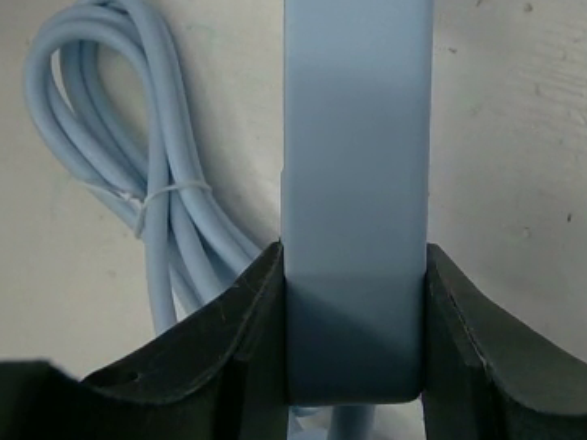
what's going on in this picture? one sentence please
a black gripper is holding a smooth light-blue bar over a pale, speckled surface, with a bundled light-blue cable off to the left.
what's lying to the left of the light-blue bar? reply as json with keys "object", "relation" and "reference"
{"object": "light-blue cable", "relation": "left of", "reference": "light-blue bar"}
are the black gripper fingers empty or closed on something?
closed on something
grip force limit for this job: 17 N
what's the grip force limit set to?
17 N
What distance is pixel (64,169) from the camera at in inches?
Roughly 10.8 inches from the viewpoint.
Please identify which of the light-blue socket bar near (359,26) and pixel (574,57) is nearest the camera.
The light-blue socket bar near (359,26).
